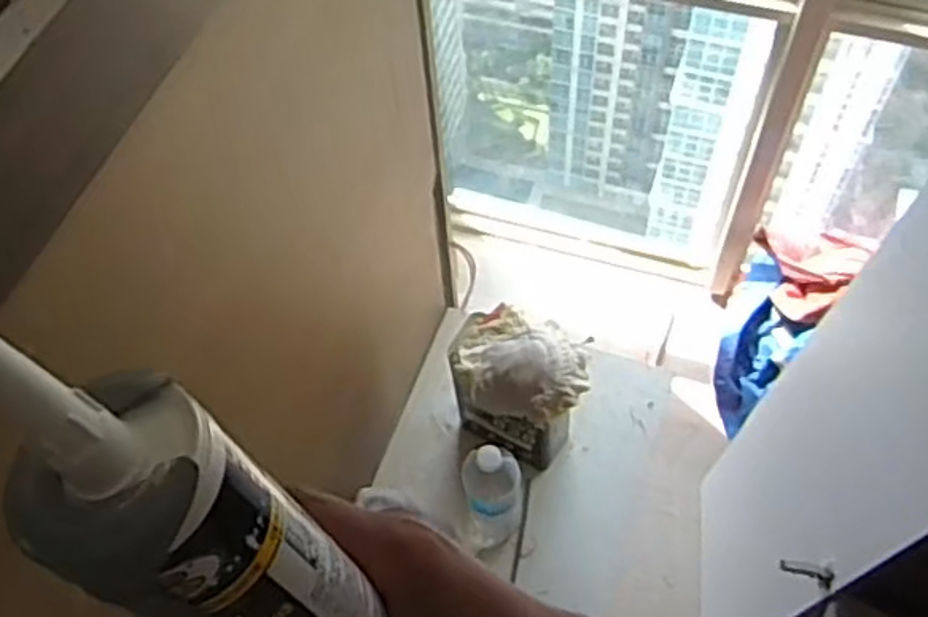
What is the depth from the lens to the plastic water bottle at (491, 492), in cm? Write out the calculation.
Opposite edges: (480, 445), (500, 547)
Physical span parallel to the image plane ≈ 14.2 cm
Span in the image = √((500 - 480)² + (547 - 445)²) = 104 px
Focal length ≈ 910 px
Depth = focal length × physical span / span in the image = 910 × 14.2 / 104 = 124.2 cm
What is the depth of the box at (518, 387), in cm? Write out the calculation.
Opposite edges: (451, 344), (573, 409)
Physical span parallel to the image plane ≈ 19.8 cm
Span in the image = √((573 - 451)² + (409 - 344)²) = 138 px
Depth = focal length × physical span / span in the image = 910 × 19.8 / 138 = 130.6 cm
